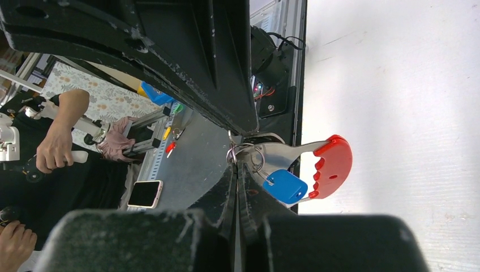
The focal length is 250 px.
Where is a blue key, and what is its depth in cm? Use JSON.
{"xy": [285, 187], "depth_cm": 17.5}
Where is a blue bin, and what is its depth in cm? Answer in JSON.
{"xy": [161, 101], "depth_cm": 87.9}
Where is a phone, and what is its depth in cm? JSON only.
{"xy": [147, 189], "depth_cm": 73.2}
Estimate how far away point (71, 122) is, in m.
0.880
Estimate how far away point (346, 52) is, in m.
0.464
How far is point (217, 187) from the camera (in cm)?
10.0
